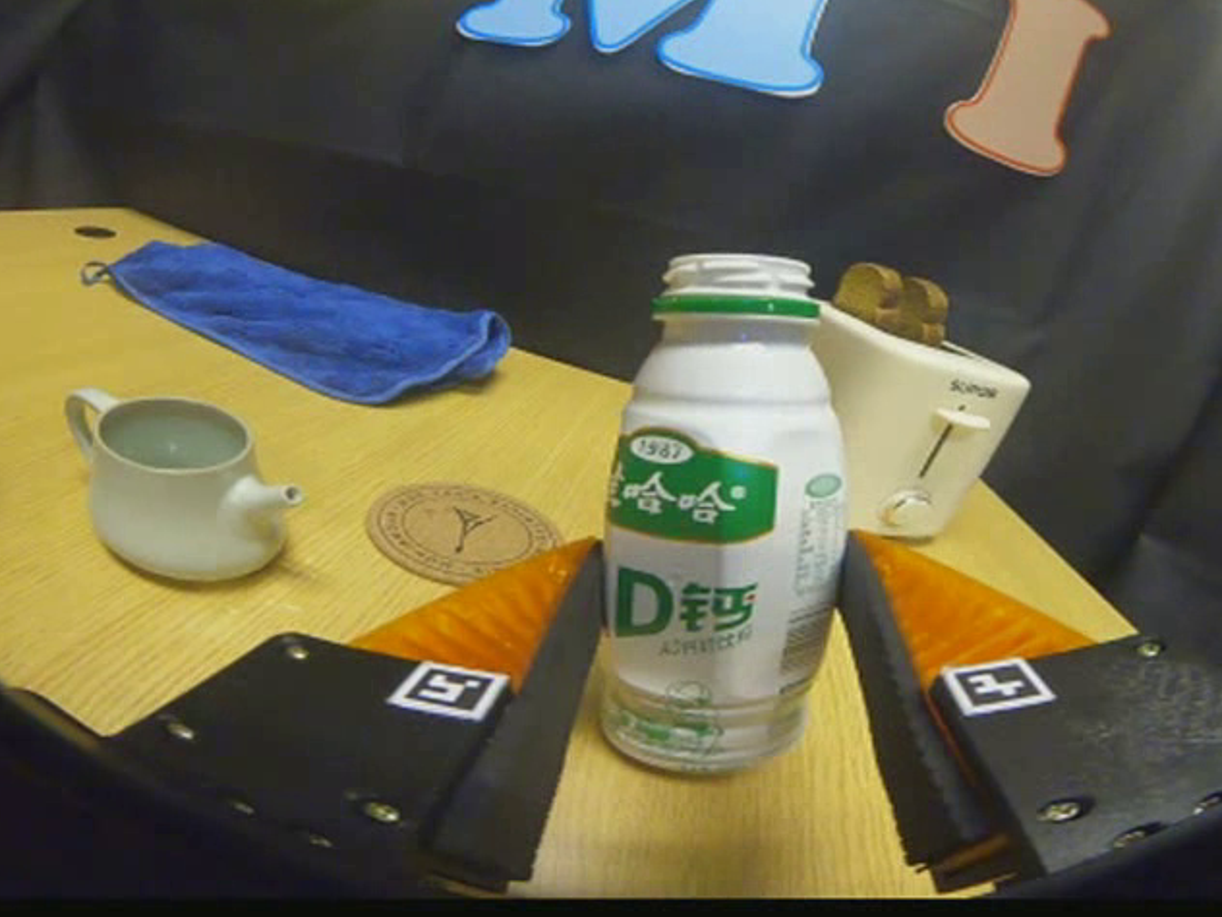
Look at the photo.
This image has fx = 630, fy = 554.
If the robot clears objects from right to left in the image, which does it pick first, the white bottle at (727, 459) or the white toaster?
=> the white toaster
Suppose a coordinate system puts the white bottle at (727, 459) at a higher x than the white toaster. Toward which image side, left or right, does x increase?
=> left
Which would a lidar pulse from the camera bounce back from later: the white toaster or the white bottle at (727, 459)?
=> the white toaster
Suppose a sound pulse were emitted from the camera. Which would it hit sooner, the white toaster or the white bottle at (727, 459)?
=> the white bottle
